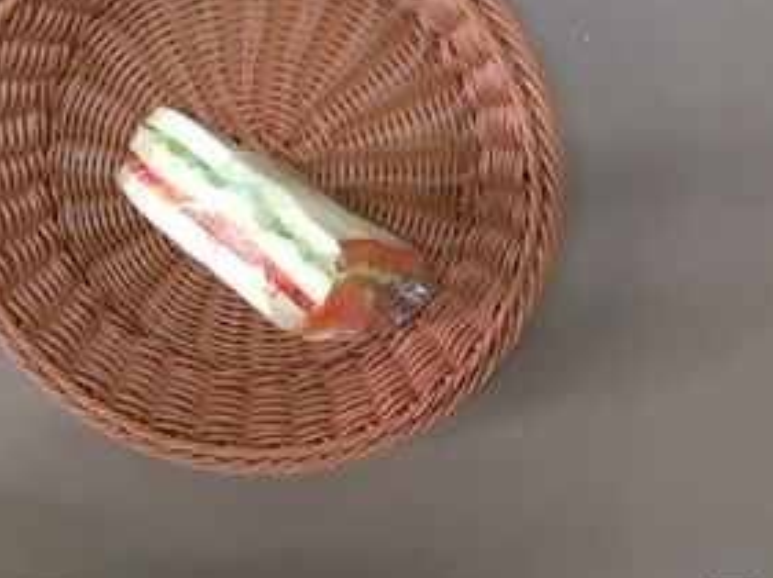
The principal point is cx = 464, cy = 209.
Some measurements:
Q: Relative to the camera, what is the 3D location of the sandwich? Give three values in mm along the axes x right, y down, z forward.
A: -85, 7, 462
